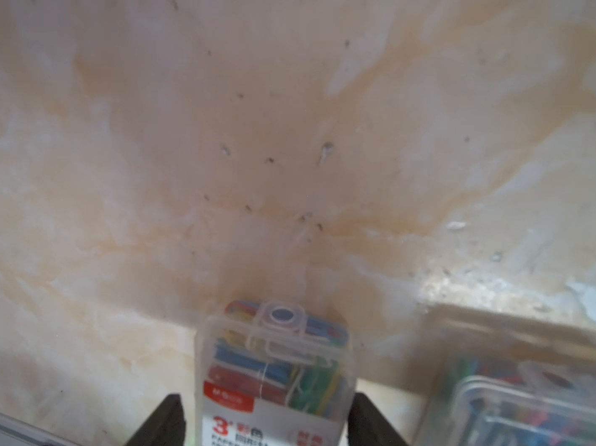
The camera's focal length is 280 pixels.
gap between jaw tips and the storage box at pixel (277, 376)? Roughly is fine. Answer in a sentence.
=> The Euclidean distance from the gripper fingertips to the storage box at pixel (277, 376) is 0.02m.
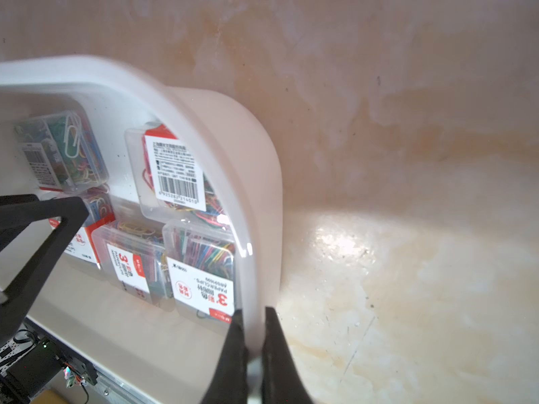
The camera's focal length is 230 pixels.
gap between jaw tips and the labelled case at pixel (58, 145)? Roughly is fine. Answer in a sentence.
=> The Euclidean distance from the gripper fingertips to the labelled case at pixel (58, 145) is 0.17m.
